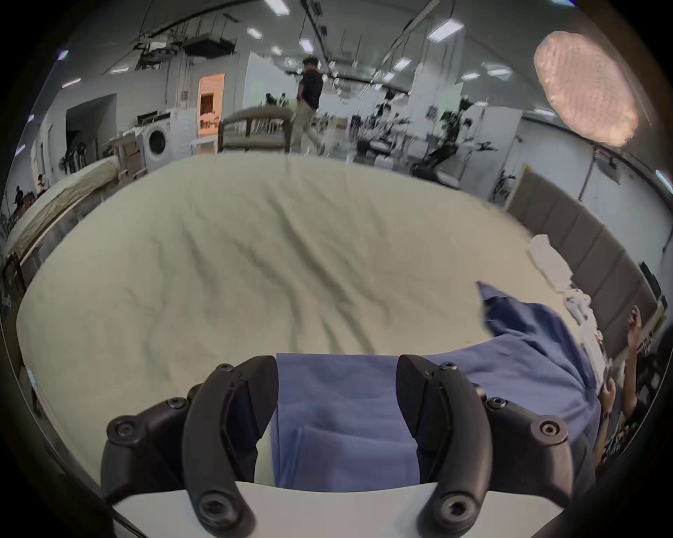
Q1. Where along the depth axis is the spot at 410,247, counting from the camera, in inches?
A1. The estimated depth of the spot at 410,247 from the camera is 14.4 inches.

Q2. Is the spot at 424,191 or is the spot at 163,269 the farther one from the camera?
A2. Of the spot at 424,191 and the spot at 163,269, the more remote from the camera is the spot at 424,191.

Q3. camera distance: the spot at 368,212 less than the spot at 305,289? True or false?
A3. false

Q4. The spot at 199,143 — depth, in inches?
A4. Looking through the camera, the spot at 199,143 is about 53.1 inches away.

Q5. Distance of the spot at 424,191 relative to the spot at 199,143, in inches?
A5. The actual distance between the spot at 199,143 and the spot at 424,191 is close to 78.8 inches.

Q6. How far back from the lens is the spot at 268,239, in inches?
A6. The depth at the spot at 268,239 is 12.1 inches.

Q7. The spot at 368,212 and the spot at 268,239: distance, in inches?
A7. The direct distance between the spot at 368,212 and the spot at 268,239 works out to 9.8 inches.

